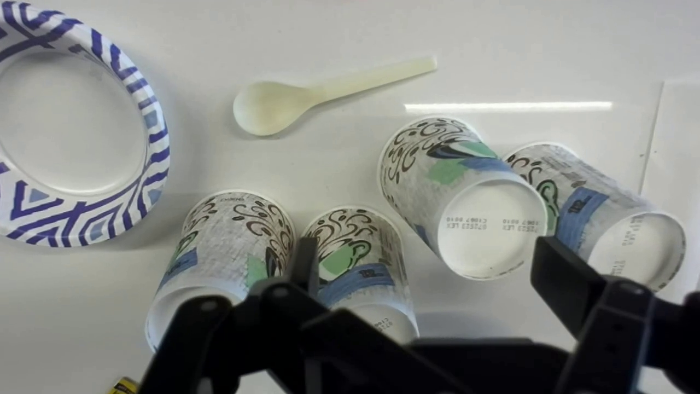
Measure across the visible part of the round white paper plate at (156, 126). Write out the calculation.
Actual size: about 14.2 cm
Opposite edges: (85, 24), (85, 246)
Size in pixels = 246 - 24 = 222 px
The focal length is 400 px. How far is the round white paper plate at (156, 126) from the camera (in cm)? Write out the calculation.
Depth = focal length * actual size / size in pixels = 400 * 14.2 / 222 = 25.6 cm
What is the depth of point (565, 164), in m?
0.278
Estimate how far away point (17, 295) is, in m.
0.322
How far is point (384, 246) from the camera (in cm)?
28.9
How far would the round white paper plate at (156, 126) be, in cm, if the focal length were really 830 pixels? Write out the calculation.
Depth = focal length * actual size / size in pixels = 830 * 14.2 / 222 = 53.1 cm
